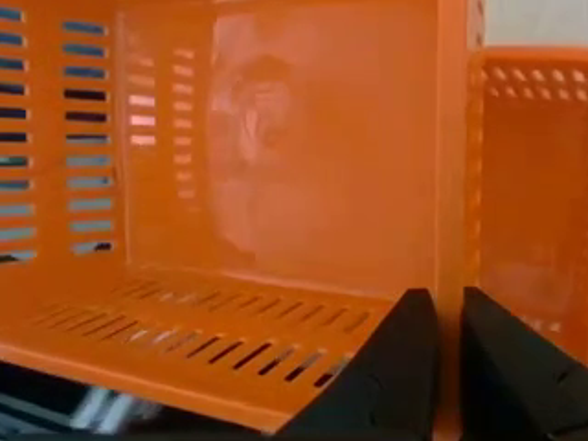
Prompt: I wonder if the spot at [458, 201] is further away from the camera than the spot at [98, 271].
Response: Nope.

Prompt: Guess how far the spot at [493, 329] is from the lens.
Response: Around 8.2 centimeters.

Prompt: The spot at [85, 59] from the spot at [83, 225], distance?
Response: Around 5.6 centimeters.

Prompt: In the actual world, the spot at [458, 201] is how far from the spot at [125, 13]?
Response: Around 16.3 centimeters.

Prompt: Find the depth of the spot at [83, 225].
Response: Around 21.5 centimeters.

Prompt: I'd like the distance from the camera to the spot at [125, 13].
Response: Around 21.5 centimeters.

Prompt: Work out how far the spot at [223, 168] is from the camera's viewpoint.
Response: Around 20.1 centimeters.

